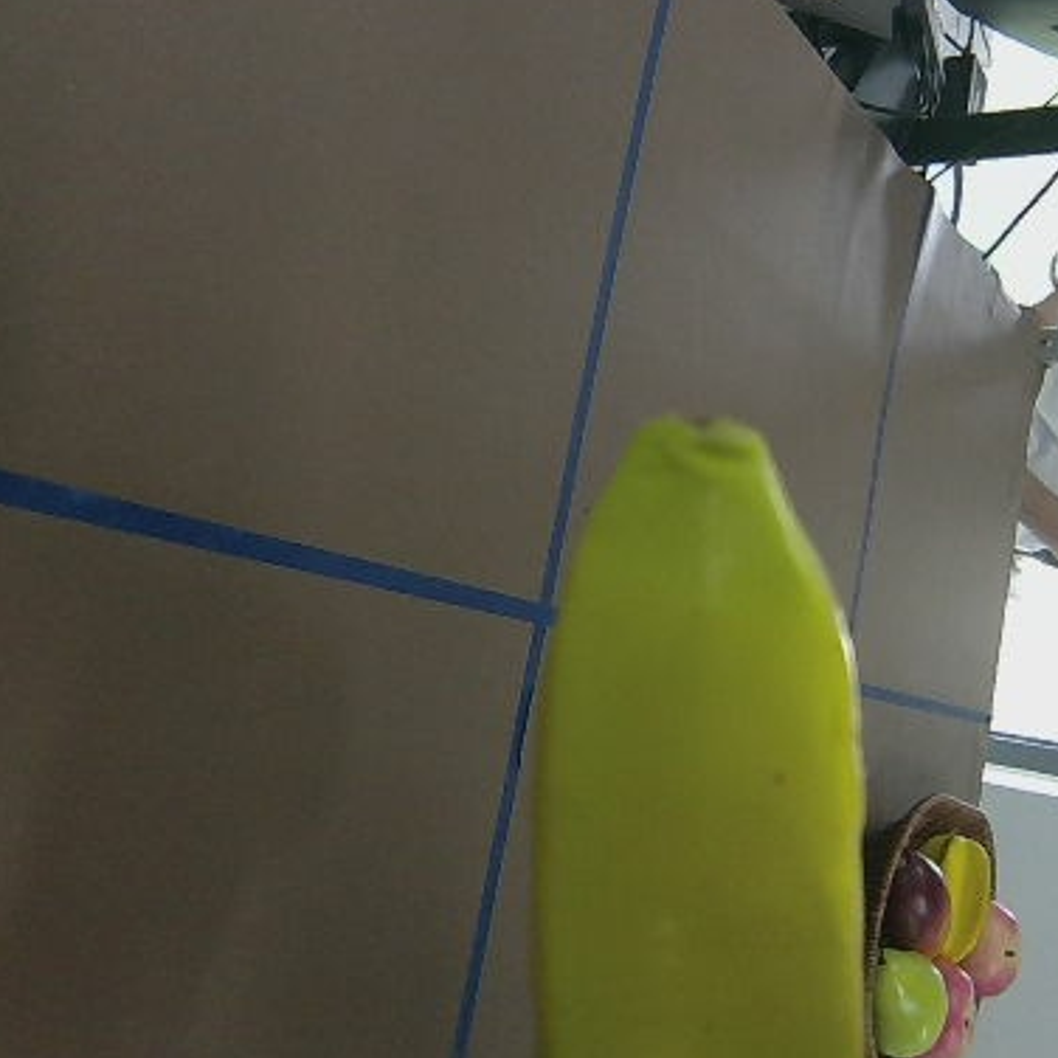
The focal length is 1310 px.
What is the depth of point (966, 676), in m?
1.211
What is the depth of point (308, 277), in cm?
49.9
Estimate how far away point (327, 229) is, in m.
0.505
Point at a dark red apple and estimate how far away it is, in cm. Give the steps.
Position in the image: (918, 910)
Endpoints: (905, 949), (933, 864)
Size in pixels = √((933 - 905)² + (949 - 864)²) = 89 px
Real size ≈ 6.9 cm
Distance from the camera = focal length × real size / size in pixels = 1310 × 6.9 / 89 = 101.6 cm
